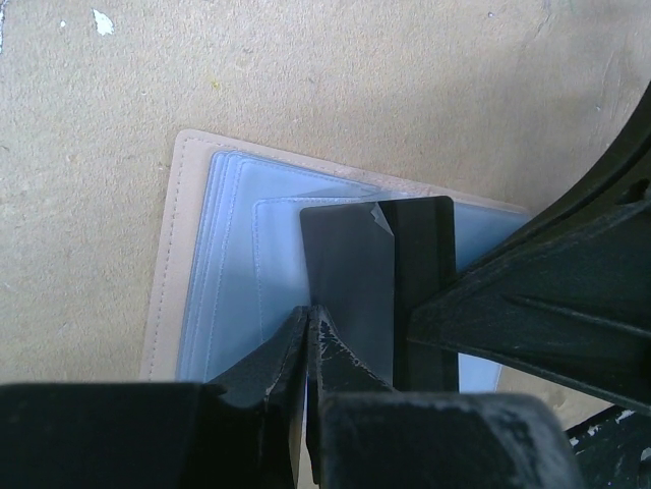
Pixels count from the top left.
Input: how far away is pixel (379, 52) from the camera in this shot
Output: ~156 millimeters
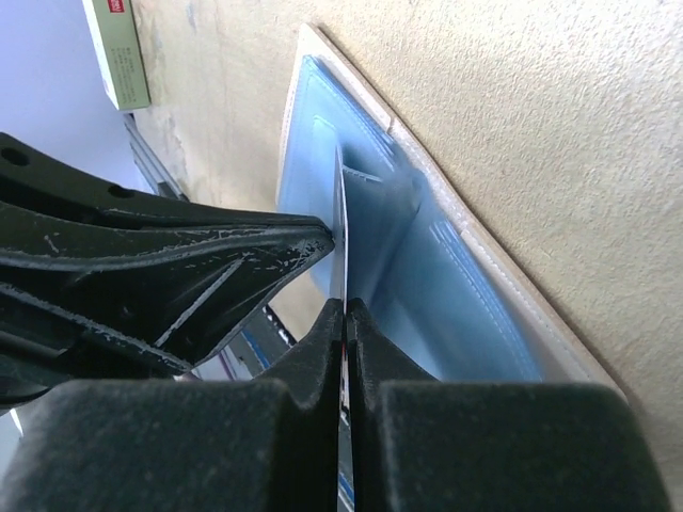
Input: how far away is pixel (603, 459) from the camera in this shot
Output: ~30 millimeters
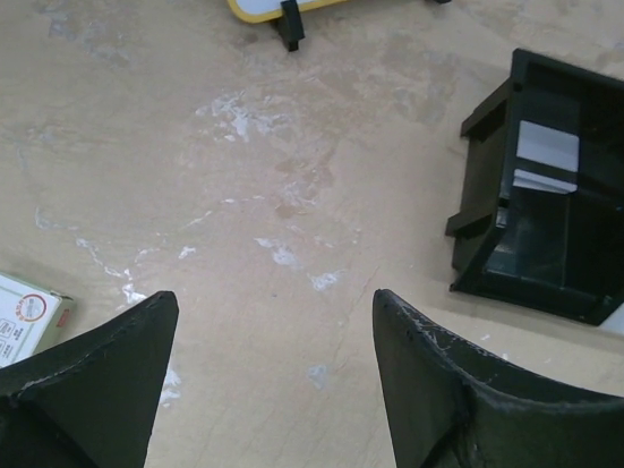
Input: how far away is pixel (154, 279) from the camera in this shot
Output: ~322 millimeters
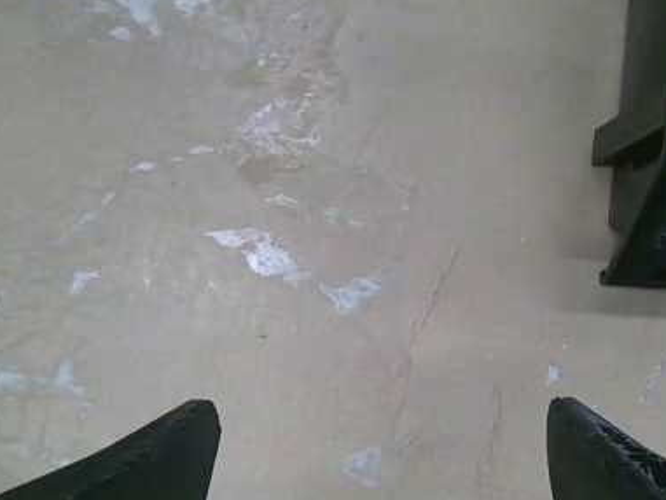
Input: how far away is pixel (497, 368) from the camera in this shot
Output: ~270 millimeters
